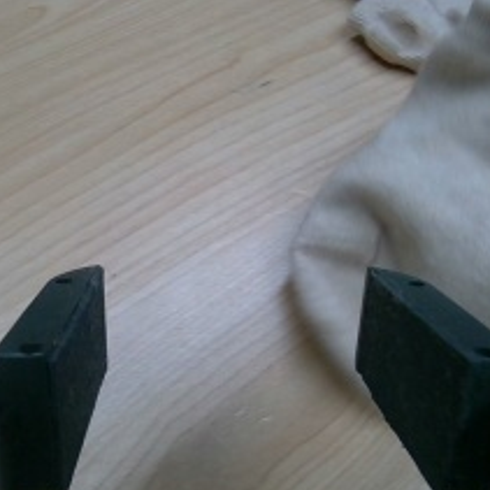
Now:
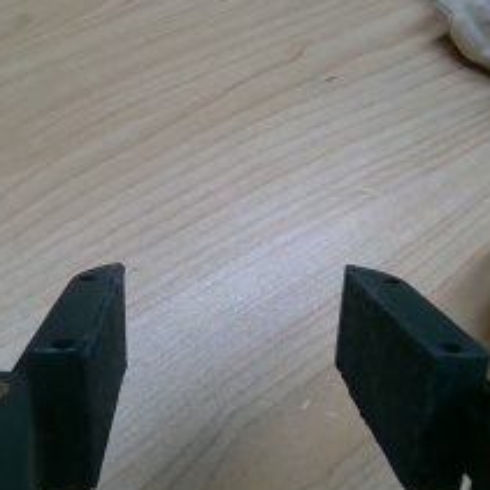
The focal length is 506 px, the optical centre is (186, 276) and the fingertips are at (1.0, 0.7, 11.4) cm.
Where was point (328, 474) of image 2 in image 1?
[263, 480]
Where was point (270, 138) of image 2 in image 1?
[207, 145]
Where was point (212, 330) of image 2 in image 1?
[147, 342]
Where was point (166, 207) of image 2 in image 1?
[101, 221]
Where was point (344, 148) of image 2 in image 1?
[280, 152]
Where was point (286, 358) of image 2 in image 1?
[221, 366]
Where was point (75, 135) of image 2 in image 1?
[11, 153]
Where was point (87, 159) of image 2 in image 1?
[22, 176]
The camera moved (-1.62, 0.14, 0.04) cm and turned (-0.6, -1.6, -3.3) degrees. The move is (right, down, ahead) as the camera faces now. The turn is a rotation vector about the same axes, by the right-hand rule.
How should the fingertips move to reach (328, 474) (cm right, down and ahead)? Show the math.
In image 1: (263, 480)
Lens distortion: small
Without the rotation = (263, 480) rotated by (0.6, 1.6, 3.3) degrees = (265, 479)
Parallax in x = 265 - 328 = -63 px
Pixels from centre = 265 - 186 = 79 px
Depth = (focal length · move right - pixels from centre · move ahead) / parallax = (506 · (-1.62) - 79 · 0.04) / (-63) = (-819.72 - 3.16) / (-63) = -822.88 / (-63) = 13.1 cm
Right of the camera = (x - centre x) · depth / focal length = (328 - 186) · 13.1 / 506 = 3.7 cm
Down from the camera = (y - centre y) · depth / focal length = (474 - 276) · 13.1 / 506 = 5.1 cm
From the fingertips = (right, down, depth) - fingertips = (3.7, 5.1, 13.1) - (1.0, 0.7, 11.4) = (2.7, 4.4, 1.7) cm
Is that point where the fingertips would close? no
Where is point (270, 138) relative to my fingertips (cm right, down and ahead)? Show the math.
In image 1: (207, 145)
Lens distortion: small
Without the rotation = (207, 145) rotated by (0.6, 1.6, 3.3) degrees = (229, 141)
Parallax in x = 229 - 270 = -41 px
Pixels from centre = 229 - 186 = 43 px
Depth = (focal length · move right - pixels from centre · move ahead) / parallax = (506 · (-1.62) - 43 · 0.04) / (-41) = (-819.72 - 1.72) / (-41) = -821.44 / (-41) = 20.0 cm
Right of the camera = (x - centre x) · depth / focal length = (270 - 186) · 20.0 / 506 = 3.3 cm
Down from the camera = (y - centre y) · depth / focal length = (138 - 276) · 20.0 / 506 = -5.5 cm
From the fingertips = (right, down, depth) - fingertips = (3.3, -5.5, 20.0) - (1.0, 0.7, 11.4) = (2.3, -6.2, 8.6) cm
Is that point where the fingertips would close? no
